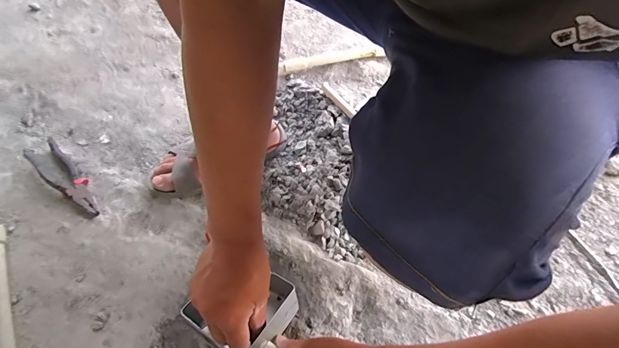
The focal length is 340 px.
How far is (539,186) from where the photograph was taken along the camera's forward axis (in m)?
0.183

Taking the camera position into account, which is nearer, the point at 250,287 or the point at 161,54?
the point at 250,287

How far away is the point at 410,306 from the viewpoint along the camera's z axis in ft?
1.647

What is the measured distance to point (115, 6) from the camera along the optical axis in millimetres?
890

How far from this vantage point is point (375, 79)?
0.756m

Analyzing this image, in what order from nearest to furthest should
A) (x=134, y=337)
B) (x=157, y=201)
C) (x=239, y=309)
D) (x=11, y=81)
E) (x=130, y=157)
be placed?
(x=239, y=309) → (x=134, y=337) → (x=157, y=201) → (x=130, y=157) → (x=11, y=81)

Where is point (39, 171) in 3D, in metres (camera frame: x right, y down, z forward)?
(-0.491, -0.005, 0.615)

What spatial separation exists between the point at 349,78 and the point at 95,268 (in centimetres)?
60.2

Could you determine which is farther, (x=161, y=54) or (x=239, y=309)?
(x=161, y=54)

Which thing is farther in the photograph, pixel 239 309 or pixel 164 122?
pixel 164 122

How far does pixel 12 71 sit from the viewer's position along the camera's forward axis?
0.783 metres

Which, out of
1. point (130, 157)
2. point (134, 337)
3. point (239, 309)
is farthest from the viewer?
point (130, 157)

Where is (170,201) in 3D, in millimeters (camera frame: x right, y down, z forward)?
(-242, 48, 589)

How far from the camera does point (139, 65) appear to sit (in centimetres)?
79.6

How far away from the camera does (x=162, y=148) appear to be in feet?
2.233

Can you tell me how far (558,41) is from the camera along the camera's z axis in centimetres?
19.1

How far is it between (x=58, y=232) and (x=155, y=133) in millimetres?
245

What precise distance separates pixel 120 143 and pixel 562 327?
2.400ft

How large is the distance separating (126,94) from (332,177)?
0.504 metres

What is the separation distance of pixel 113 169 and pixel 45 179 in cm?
11.0

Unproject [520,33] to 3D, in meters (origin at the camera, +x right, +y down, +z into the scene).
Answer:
(0.135, -0.090, 0.217)

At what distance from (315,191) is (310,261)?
0.120 m

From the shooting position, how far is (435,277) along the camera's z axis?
191 mm
